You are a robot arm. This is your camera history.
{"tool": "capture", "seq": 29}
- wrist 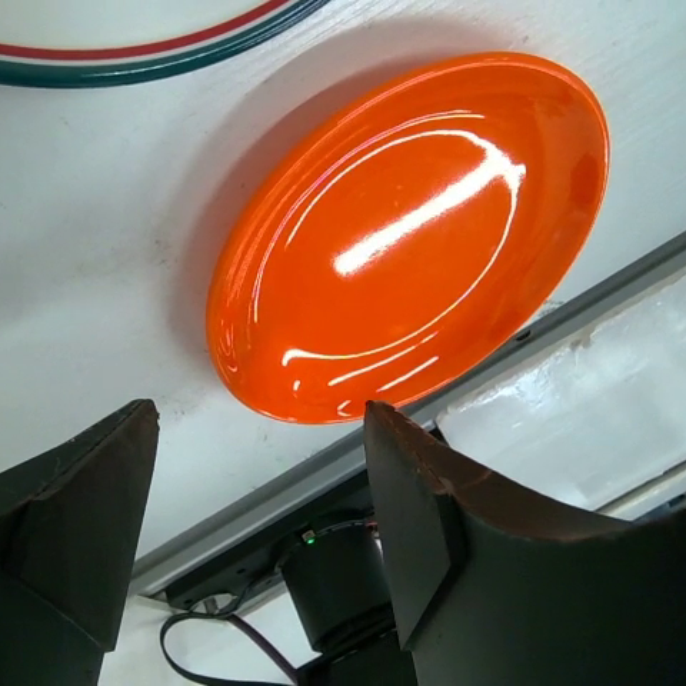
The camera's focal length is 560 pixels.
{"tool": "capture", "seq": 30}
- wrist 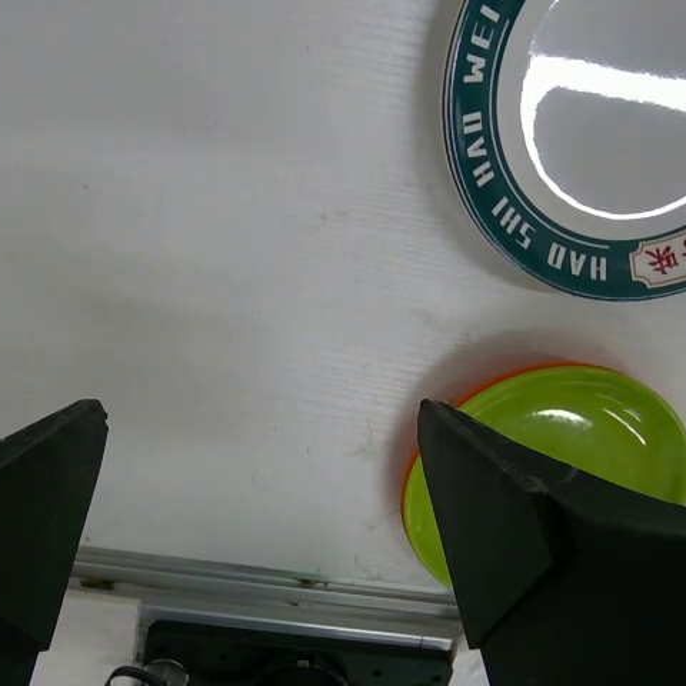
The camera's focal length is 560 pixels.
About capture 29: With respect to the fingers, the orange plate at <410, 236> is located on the right.
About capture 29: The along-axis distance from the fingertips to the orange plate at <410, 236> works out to 73 mm.
